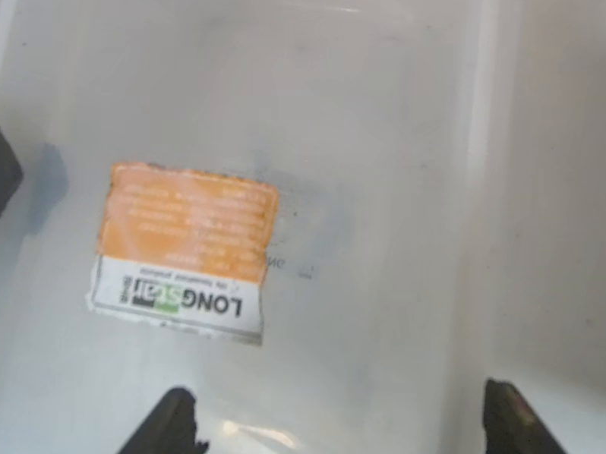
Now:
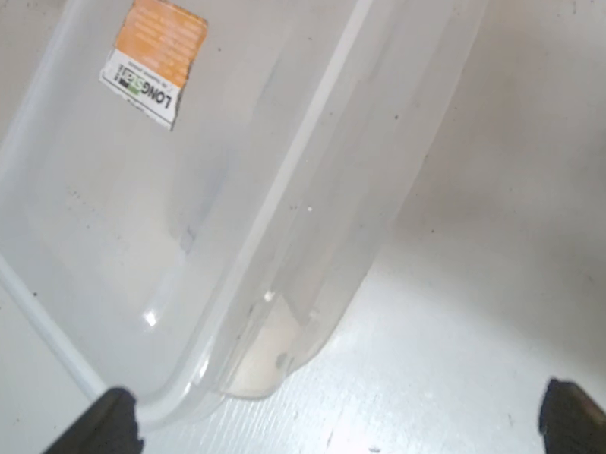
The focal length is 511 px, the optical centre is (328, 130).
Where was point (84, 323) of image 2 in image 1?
out of view
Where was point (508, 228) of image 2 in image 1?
out of view
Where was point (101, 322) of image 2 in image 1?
out of view
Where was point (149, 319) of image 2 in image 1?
out of view
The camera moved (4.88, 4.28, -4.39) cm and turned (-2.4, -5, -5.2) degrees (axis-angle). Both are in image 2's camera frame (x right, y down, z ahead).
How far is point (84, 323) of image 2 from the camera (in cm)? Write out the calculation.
Same point in image 1: out of view, so can't triangulate
Depth ~ 14.5 cm
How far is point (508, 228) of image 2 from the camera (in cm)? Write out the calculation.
Same point in image 1: out of view, so can't triangulate
Depth ~ 17.1 cm
